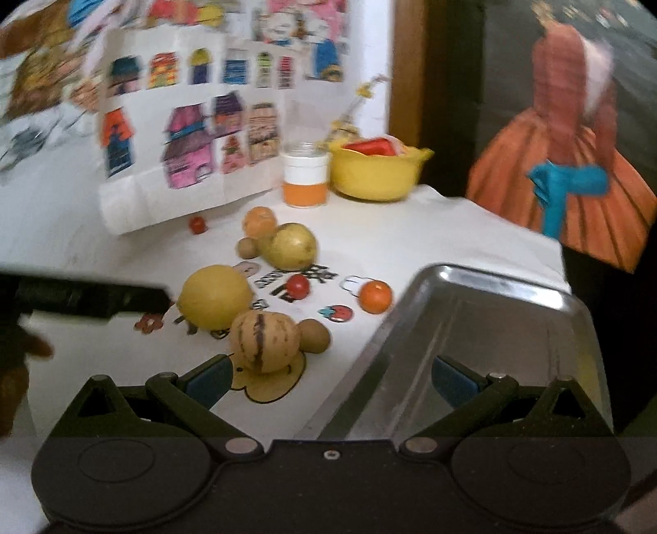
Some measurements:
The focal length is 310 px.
How wide does the hand have to open to take the egg-shaped tan melon near 263,338, in inches? Just the number.
1.9

The egg-shaped tan melon near 263,338 — depth, in inches? Just the number.
7.6

